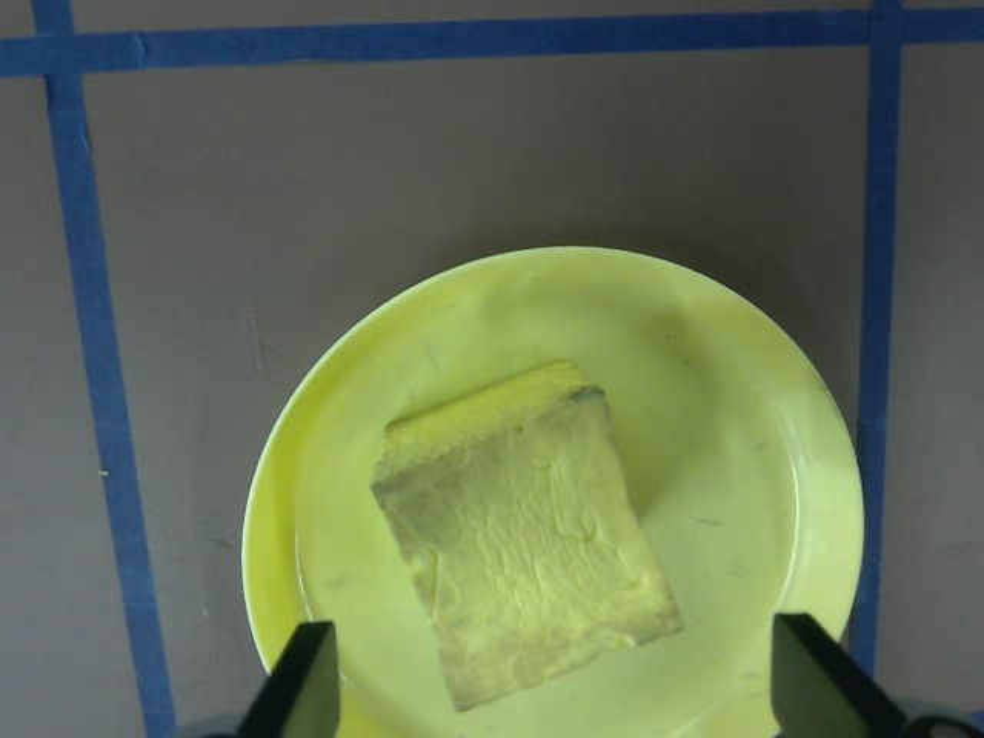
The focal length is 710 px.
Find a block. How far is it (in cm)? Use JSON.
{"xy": [525, 531], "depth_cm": 17.1}
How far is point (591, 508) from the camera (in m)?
0.172
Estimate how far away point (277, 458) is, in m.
0.202
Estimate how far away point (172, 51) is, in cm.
19.3
